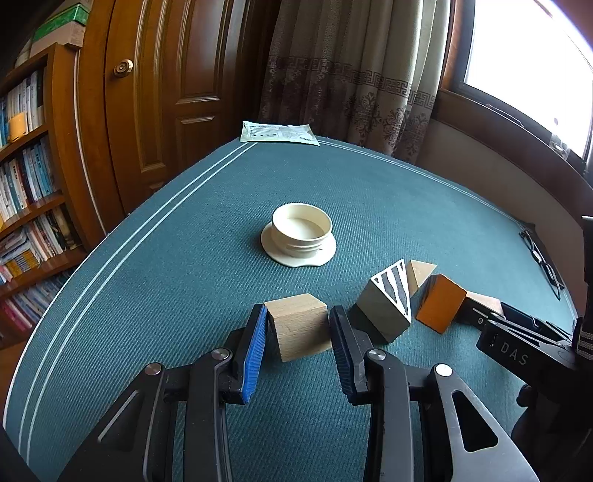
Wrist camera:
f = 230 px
- If you cropped rows off the bottom of the photo one at a time, which of the pale wooden block @ (299, 318) or the white cup would disappear first?
a. the white cup b. the pale wooden block
- b. the pale wooden block
- Cropping slivers off the image's lower edge, which object is lost sooner, the white cup or the pale wooden block @ (299, 318)?
a. the pale wooden block b. the white cup
- a. the pale wooden block
